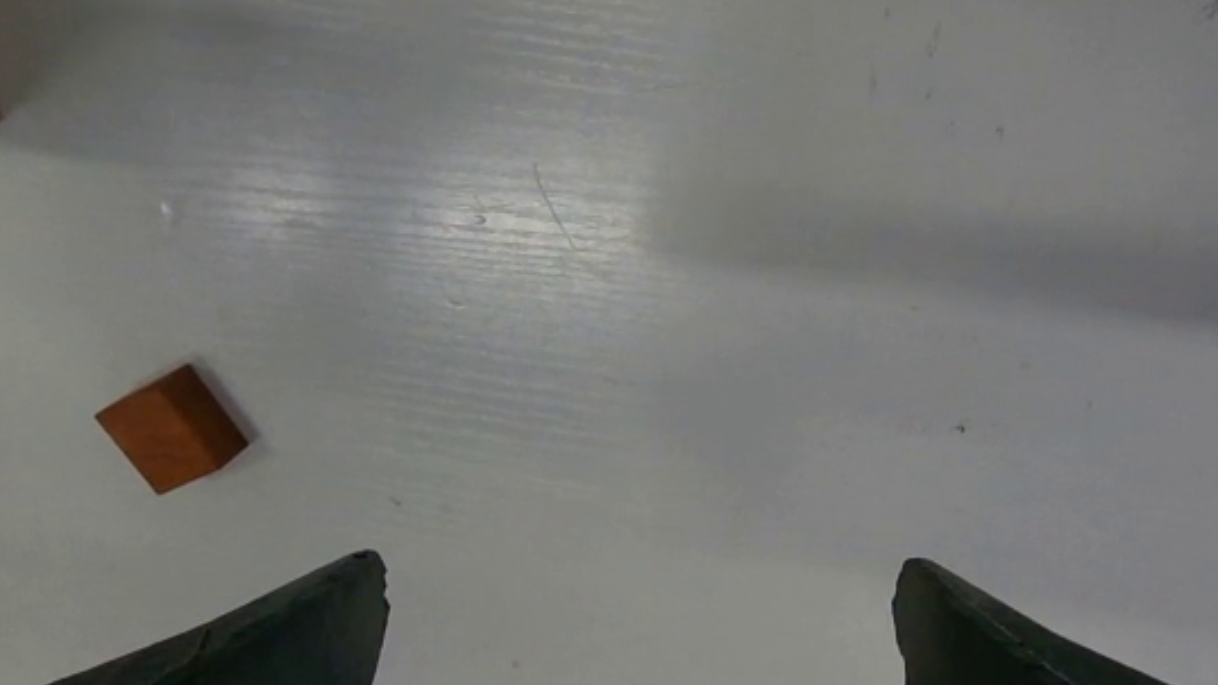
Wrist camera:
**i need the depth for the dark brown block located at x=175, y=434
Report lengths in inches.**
Its depth is about 10.1 in.

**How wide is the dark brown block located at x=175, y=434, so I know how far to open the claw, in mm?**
Around 32 mm, I'd say.

